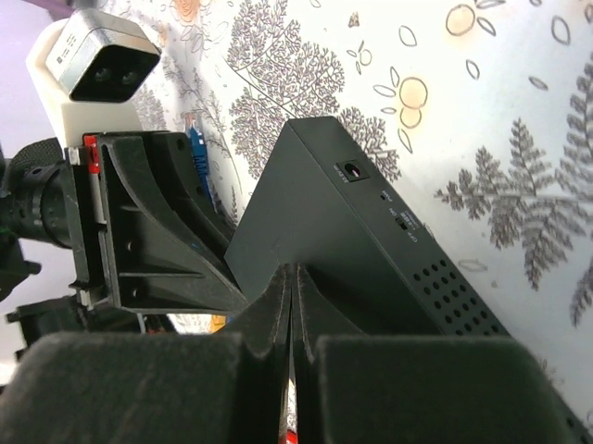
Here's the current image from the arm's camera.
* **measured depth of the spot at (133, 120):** 23.0 centimetres
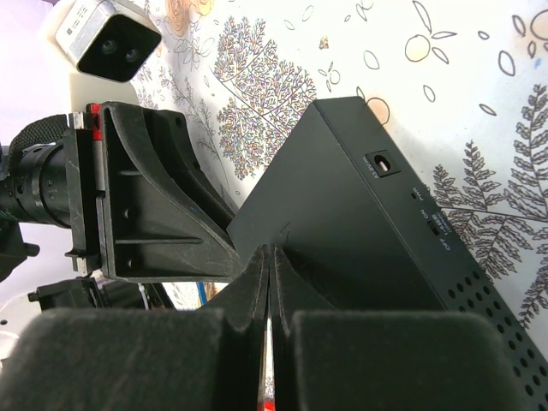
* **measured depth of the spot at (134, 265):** 19.8 centimetres
